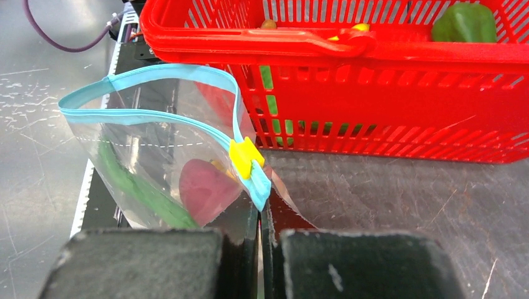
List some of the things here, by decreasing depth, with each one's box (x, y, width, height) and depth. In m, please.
- small brown object: [261, 19, 16, 10], 0.472 m
- yellow object: [328, 23, 42, 18], 0.454 m
- green bell pepper: [432, 2, 65, 41], 0.392 m
- red plastic basket: [140, 0, 389, 163], 0.220 m

